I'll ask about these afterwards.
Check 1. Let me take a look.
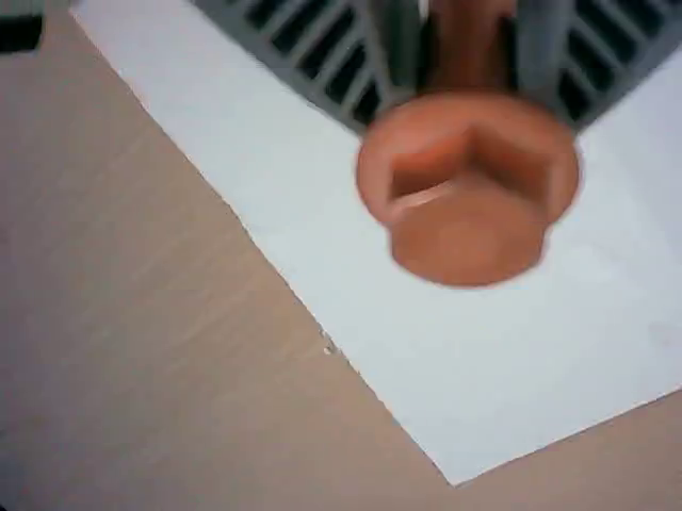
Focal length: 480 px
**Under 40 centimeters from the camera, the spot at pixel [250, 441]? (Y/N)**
Y

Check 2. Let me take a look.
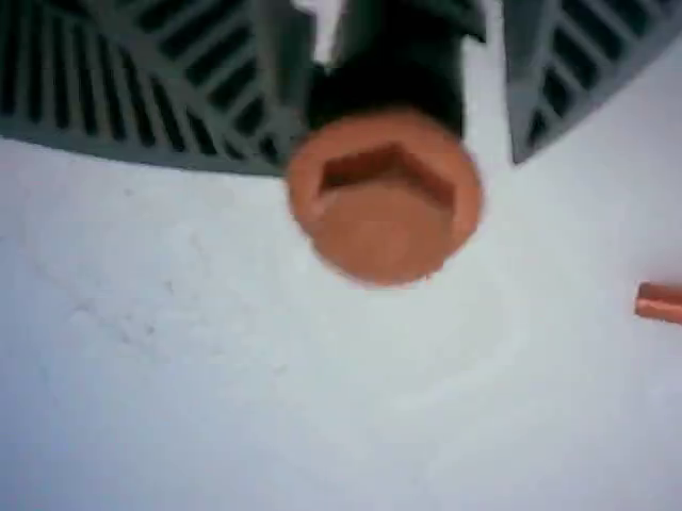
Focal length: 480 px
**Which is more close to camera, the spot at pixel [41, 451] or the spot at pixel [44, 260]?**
spot at pixel [41, 451]

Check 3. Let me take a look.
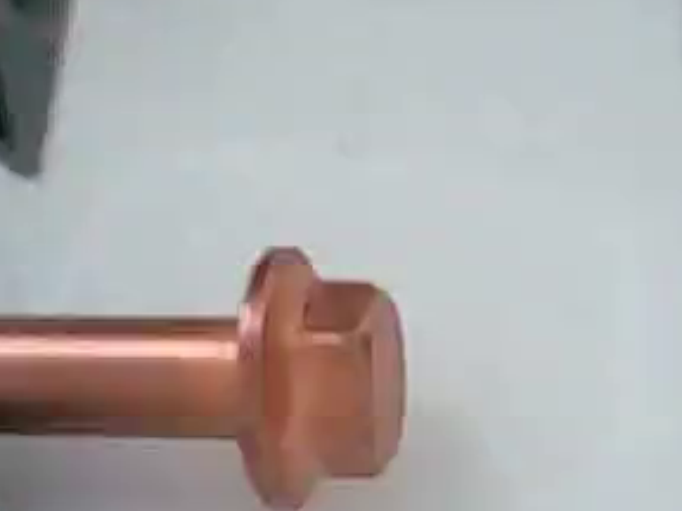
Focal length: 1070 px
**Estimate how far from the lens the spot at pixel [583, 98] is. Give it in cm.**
18

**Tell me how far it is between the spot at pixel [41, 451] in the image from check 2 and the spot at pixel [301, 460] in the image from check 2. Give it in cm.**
11

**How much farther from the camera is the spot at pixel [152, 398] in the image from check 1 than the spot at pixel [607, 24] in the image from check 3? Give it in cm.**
15

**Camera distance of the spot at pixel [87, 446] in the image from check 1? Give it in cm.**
31

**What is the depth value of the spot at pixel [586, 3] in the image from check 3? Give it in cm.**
18

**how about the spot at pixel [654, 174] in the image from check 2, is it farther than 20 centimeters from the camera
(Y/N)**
Y

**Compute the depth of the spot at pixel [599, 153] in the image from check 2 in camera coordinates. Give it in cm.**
28

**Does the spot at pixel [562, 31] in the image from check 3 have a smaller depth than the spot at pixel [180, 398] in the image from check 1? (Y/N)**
Y

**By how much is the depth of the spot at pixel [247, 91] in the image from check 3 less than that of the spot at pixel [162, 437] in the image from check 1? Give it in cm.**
14

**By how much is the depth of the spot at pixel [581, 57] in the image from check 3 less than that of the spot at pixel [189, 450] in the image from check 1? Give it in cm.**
14

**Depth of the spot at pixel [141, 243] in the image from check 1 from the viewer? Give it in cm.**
38

